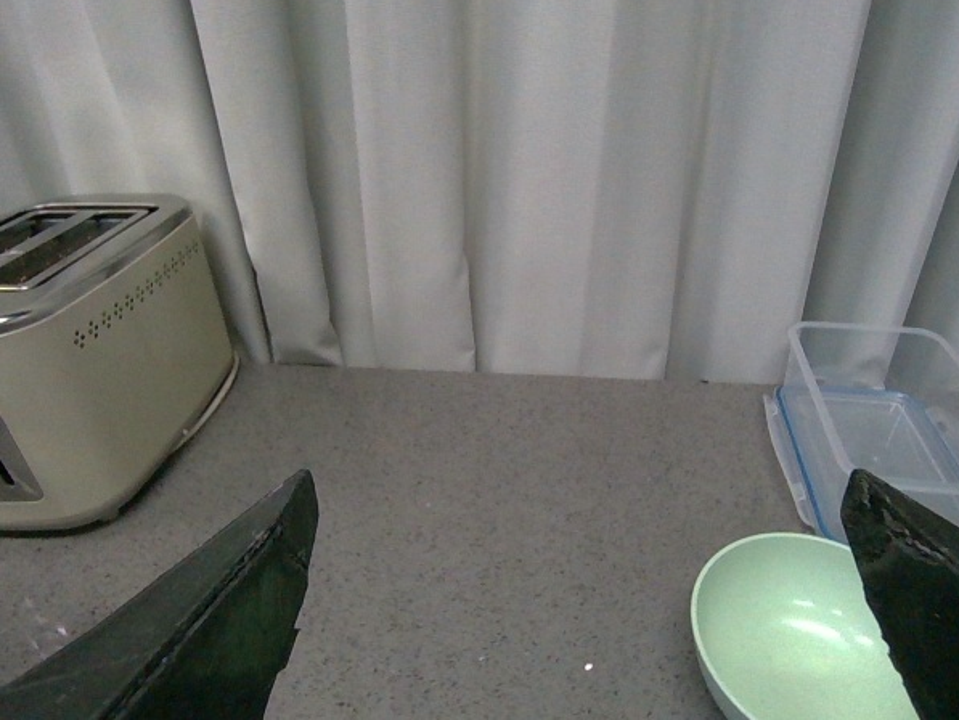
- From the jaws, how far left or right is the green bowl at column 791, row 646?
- Right by 158 millimetres.
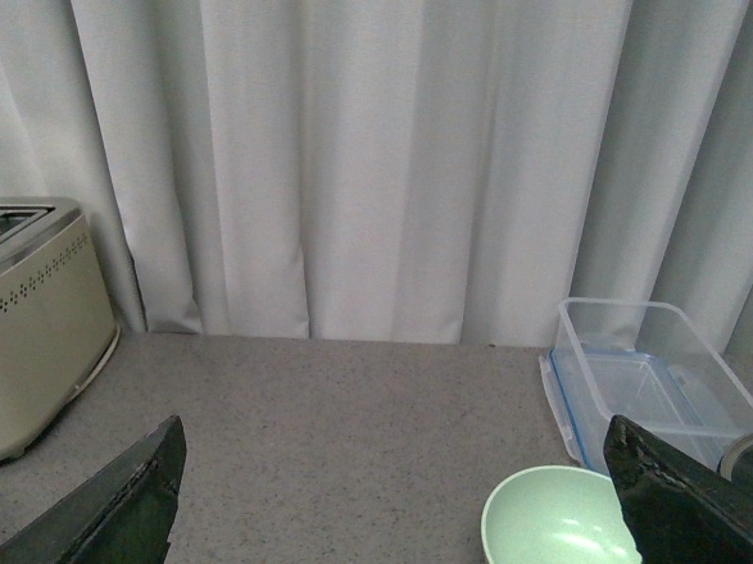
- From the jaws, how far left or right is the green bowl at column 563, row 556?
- Right by 159 millimetres.
